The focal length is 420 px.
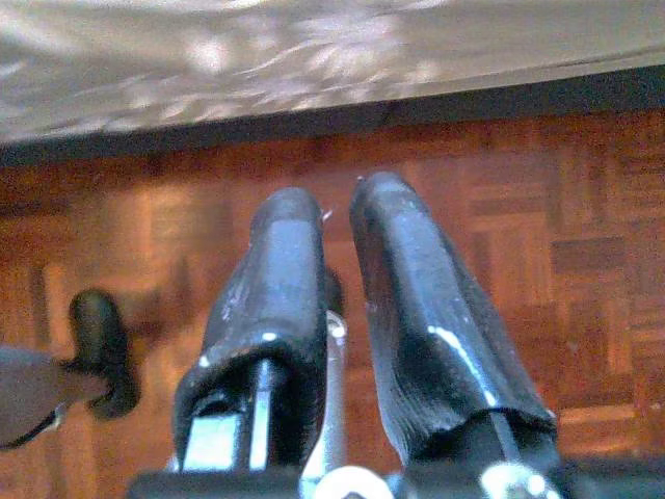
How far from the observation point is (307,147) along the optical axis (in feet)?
2.172

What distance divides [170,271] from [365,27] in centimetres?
50.0

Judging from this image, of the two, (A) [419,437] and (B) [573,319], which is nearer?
(A) [419,437]

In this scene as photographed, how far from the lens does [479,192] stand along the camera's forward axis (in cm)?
68.1

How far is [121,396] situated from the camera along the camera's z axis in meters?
0.693

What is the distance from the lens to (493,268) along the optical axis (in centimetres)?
68.9

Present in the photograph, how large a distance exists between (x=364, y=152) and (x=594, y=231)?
409 mm

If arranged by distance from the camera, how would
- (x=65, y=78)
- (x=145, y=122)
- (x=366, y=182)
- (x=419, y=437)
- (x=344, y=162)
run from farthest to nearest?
(x=344, y=162) → (x=145, y=122) → (x=65, y=78) → (x=366, y=182) → (x=419, y=437)

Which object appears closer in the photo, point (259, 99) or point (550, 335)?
point (259, 99)

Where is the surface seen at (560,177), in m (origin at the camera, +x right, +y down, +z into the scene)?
(0.385, -0.112, 0.679)

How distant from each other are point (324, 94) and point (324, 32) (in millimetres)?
97

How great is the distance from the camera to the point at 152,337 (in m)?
0.691

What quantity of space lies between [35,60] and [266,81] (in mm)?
195

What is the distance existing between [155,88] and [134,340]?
1.482 feet

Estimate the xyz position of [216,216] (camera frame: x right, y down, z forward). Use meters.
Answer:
(-0.185, -0.047, 0.682)

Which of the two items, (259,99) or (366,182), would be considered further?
(259,99)

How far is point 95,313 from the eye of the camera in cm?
66.3

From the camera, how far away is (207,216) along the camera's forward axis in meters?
0.684

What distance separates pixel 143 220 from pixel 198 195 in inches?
3.94

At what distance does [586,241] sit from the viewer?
0.685 meters

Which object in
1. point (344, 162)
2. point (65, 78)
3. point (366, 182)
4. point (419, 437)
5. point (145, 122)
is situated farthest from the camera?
point (344, 162)

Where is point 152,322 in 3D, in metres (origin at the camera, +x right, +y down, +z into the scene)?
(-0.294, 0.130, 0.689)

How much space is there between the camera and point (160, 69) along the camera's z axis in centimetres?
37.3
